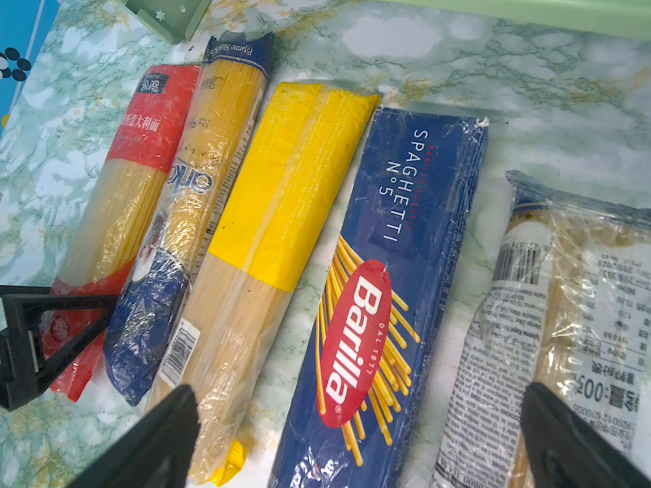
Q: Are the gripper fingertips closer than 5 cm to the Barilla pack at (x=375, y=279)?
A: no
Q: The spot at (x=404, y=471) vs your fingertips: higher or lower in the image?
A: lower
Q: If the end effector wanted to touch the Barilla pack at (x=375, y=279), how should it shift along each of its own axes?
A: right by 1.6 cm, down by 3.2 cm, forward by 9.4 cm
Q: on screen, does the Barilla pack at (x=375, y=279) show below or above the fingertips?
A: above
